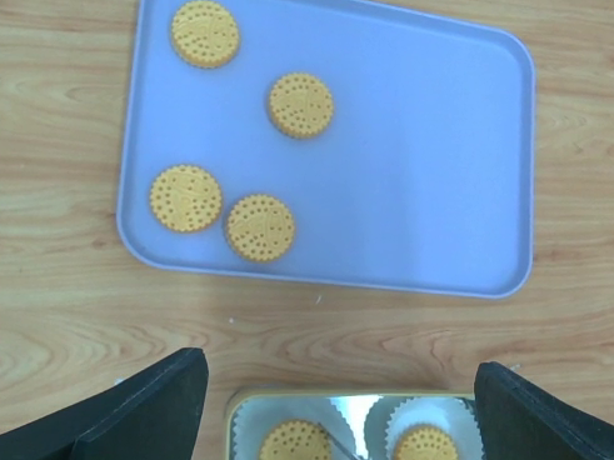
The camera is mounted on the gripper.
<question>Which direction, right or left, would the cookie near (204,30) travel in this view if relocated farther from the gripper on the same side?</question>
<answer>left</answer>
<question>To move the cookie to the centre of the picture, should it be slid left or right?</question>
<answer>right</answer>
